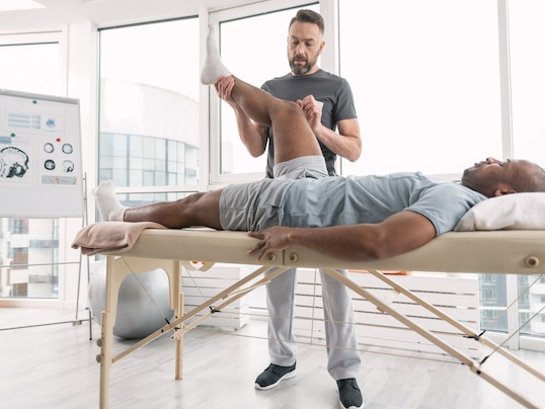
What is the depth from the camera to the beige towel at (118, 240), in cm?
127.6
